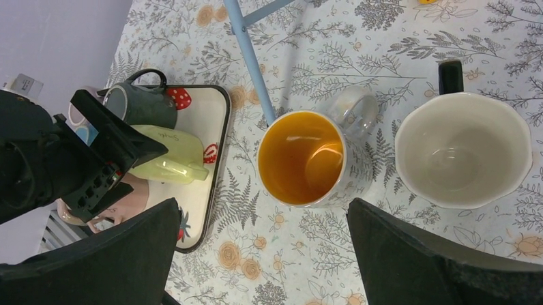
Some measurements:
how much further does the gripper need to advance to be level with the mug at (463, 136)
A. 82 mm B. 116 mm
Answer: B
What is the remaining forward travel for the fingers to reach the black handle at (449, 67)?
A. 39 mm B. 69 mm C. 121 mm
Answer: C
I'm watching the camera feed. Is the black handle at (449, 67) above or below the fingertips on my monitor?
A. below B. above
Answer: B
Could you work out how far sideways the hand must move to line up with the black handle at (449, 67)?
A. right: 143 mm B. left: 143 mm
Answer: A
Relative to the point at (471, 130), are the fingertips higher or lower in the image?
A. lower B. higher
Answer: A
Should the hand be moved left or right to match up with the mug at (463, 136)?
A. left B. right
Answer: B
